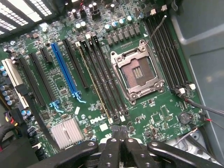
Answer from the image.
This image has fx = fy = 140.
Which of these is closer to the viewer: the point at (128, 144) or the motherboard at (165, 111)? point at (128, 144)
How far is the empty CPU socket at (137, 72) from where the picture was taken (cm)? No need to be exact. 25
Checking: how far is the point at (109, 129) from the empty CPU socket at (137, 72) (cm)? No need to be exact. 12
Roughly how far is the motherboard at (165, 111) from the point at (87, 40) in the actual scene (cm)? No need to be exact. 19
Where along the depth axis is the point at (109, 129), counting from the camera (cm)? No need to be exact. 25
distance camera the point at (50, 45)
Measure in cm. No need to be exact. 23
